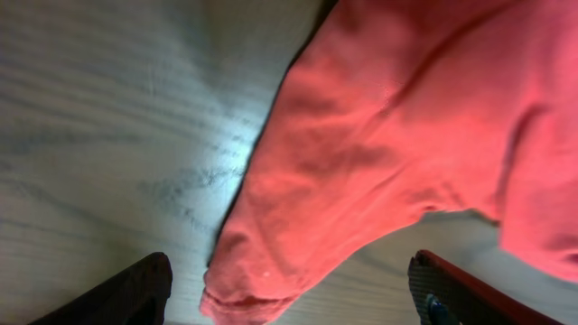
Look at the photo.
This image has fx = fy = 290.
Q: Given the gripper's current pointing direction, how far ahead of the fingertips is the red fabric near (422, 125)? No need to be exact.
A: 7 centimetres
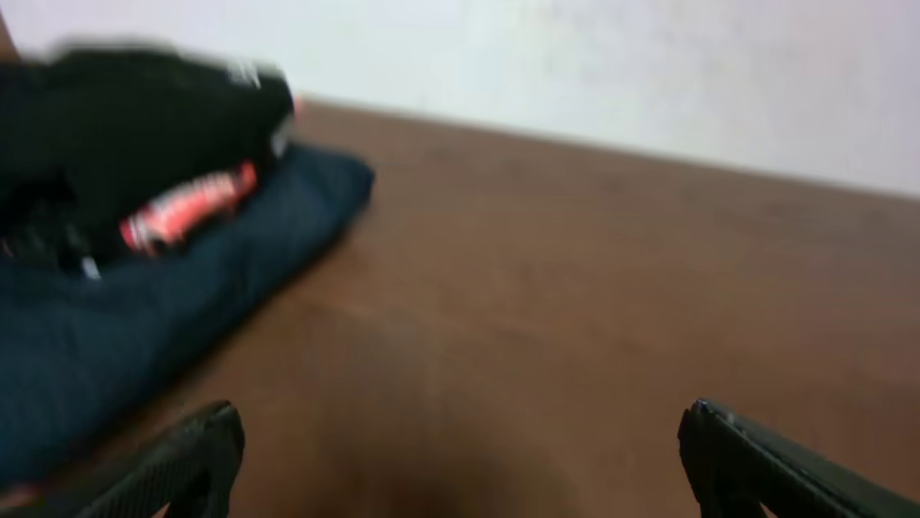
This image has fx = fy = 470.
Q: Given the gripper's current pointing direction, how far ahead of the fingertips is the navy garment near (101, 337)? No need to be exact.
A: 9 centimetres
